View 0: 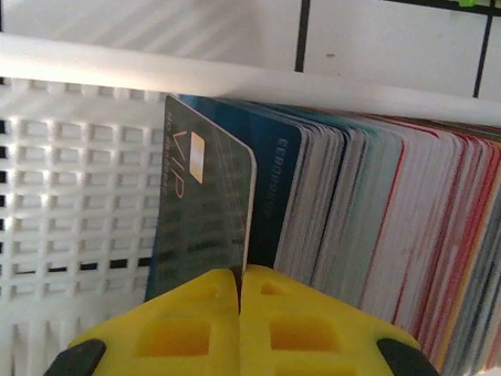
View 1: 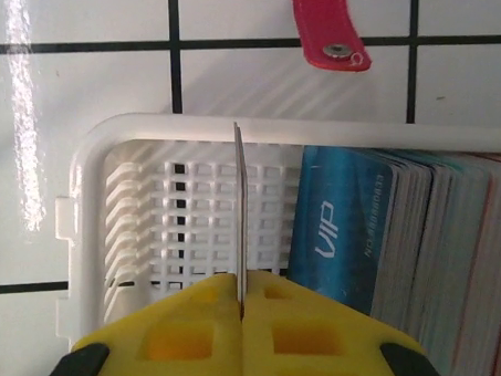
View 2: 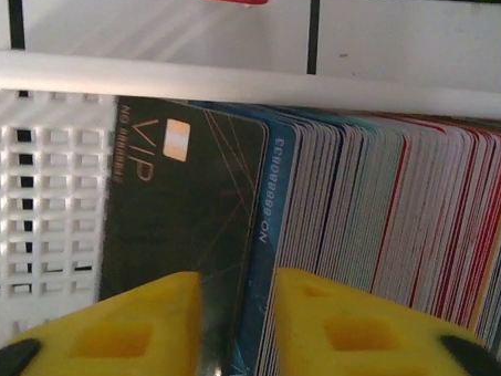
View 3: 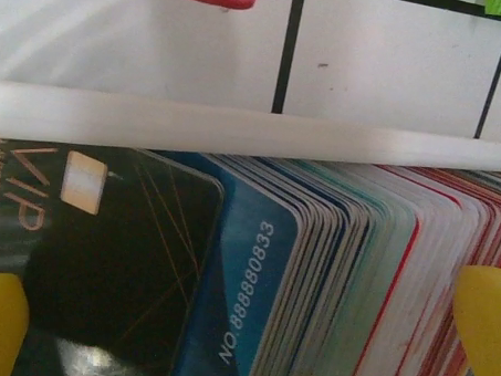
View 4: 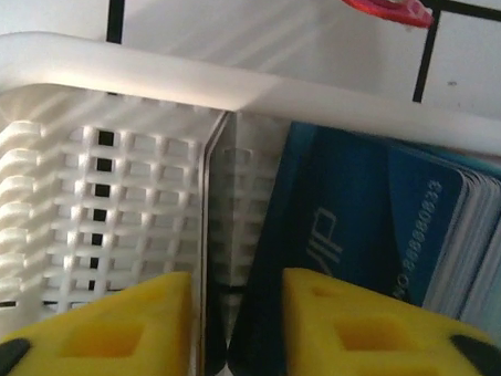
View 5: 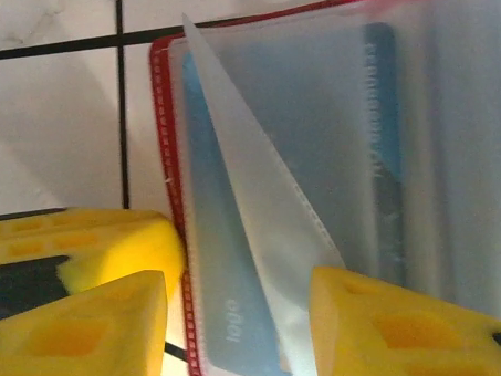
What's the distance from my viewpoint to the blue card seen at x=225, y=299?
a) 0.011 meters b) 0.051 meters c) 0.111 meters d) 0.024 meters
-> c
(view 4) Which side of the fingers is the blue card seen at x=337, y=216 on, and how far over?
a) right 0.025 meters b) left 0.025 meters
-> a
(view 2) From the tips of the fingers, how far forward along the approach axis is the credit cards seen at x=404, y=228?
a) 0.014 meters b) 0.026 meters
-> b
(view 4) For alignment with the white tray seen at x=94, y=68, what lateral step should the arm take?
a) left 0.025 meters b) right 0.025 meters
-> a
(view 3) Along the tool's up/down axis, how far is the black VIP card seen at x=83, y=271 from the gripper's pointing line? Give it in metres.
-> up 0.012 meters
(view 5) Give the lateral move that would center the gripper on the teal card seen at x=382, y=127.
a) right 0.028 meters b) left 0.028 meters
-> a
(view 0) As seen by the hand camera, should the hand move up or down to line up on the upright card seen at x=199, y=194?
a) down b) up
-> b
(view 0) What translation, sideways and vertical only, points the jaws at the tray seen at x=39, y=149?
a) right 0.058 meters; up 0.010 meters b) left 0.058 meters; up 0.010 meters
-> b
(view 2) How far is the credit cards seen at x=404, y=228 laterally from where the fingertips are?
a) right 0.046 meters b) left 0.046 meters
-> a
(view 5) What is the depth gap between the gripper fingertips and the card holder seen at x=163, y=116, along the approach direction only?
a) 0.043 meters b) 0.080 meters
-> a
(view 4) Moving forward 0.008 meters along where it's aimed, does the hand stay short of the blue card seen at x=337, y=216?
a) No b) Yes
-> b
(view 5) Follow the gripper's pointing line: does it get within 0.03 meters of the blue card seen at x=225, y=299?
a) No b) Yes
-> b
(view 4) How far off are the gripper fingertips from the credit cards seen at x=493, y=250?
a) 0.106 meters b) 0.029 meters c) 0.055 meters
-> c
